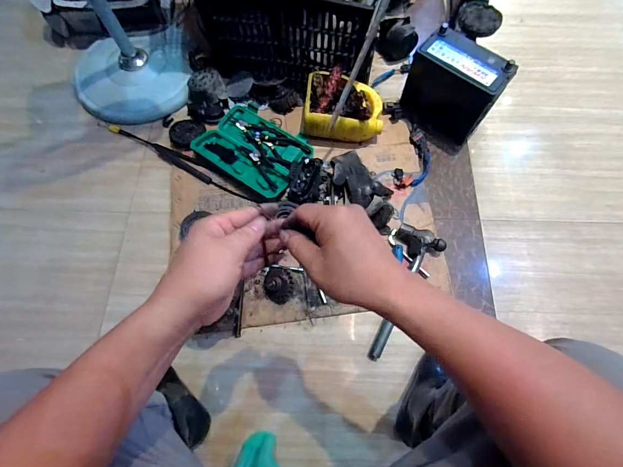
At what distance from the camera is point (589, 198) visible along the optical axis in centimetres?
85.5

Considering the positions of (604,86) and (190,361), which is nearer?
(190,361)

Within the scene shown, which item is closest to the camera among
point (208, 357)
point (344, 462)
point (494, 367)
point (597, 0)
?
point (494, 367)

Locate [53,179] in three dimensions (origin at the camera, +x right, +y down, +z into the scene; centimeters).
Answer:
(-72.2, -15.2, 91.6)

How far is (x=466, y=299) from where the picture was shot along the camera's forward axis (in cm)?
77.8

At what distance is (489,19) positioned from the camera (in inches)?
35.80

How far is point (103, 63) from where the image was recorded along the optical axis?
3.422 feet

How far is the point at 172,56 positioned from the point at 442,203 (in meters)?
0.97

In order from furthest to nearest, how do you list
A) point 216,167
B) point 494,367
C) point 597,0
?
point 597,0 > point 216,167 > point 494,367

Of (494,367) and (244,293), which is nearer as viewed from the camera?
(494,367)

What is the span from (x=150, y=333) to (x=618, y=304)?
103.0 cm

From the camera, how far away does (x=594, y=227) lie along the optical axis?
2.703 feet

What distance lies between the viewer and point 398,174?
0.88 m

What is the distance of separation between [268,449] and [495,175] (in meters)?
0.88

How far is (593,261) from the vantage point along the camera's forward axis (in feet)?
2.63

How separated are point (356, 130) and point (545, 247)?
58.3 cm

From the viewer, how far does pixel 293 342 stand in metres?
0.76

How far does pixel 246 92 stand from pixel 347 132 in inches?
13.79

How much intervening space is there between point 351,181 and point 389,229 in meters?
0.16

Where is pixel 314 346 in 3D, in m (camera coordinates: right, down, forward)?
(0.008, 0.266, 0.754)

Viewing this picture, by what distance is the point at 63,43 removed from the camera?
117.7 cm

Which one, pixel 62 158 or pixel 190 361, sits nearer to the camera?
pixel 190 361

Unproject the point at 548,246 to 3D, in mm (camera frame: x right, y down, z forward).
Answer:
(615, 34, 810)
